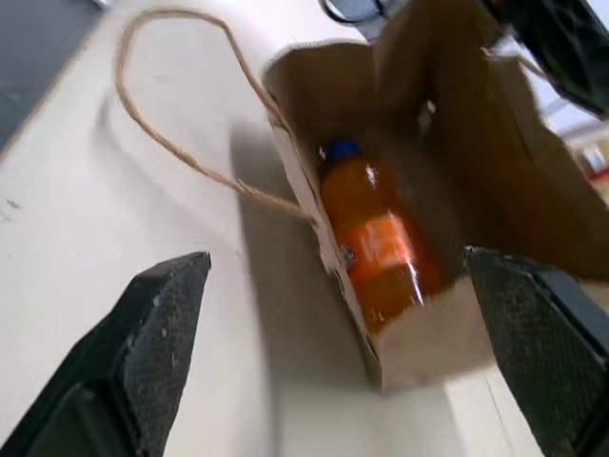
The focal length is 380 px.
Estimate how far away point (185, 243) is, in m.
0.187
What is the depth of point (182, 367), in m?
0.080
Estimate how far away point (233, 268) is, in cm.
19.8
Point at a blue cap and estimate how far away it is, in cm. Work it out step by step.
Position in the image: (341, 148)
Edges: (327, 153), (356, 144)
Size in the image = √((356 - 327)² + (153 - 144)²) = 30 px
Real size ≈ 2.4 cm
Depth = focal length × real size / size in the image = 380 × 2.4 / 30 = 30.4 cm
